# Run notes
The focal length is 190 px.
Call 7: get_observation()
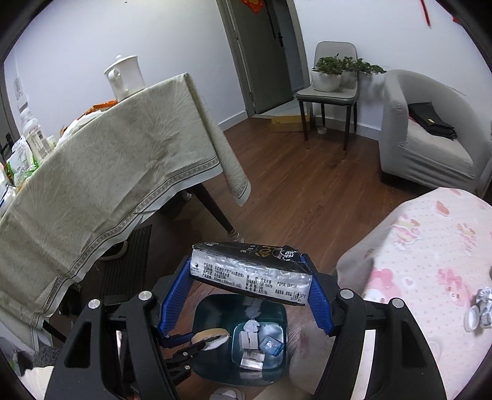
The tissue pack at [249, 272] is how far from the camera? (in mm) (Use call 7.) 97 millimetres.
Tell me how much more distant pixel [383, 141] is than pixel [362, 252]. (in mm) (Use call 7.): 550 millimetres.
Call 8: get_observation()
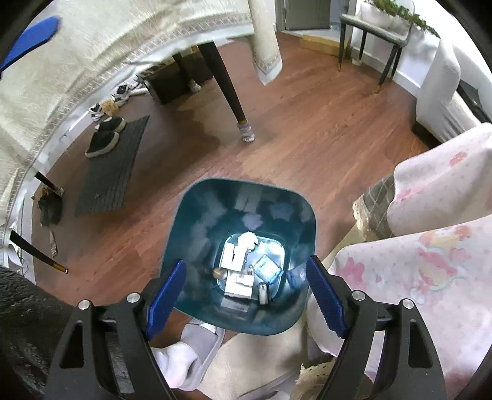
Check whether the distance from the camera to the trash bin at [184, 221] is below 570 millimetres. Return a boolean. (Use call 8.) True
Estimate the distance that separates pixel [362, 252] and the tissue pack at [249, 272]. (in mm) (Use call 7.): 248 millimetres.
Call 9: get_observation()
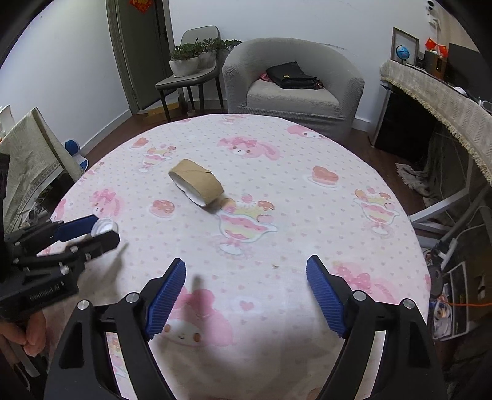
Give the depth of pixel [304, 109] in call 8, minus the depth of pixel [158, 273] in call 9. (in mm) 617 millimetres.
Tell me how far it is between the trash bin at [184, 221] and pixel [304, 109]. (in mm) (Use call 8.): 741 millimetres.
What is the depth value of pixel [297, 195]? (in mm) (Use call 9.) 177 millimetres.
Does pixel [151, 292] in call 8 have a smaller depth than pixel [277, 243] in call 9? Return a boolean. True
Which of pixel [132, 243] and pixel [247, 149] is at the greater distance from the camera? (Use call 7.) Pixel [247, 149].
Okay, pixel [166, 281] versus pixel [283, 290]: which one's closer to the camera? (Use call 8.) Pixel [166, 281].
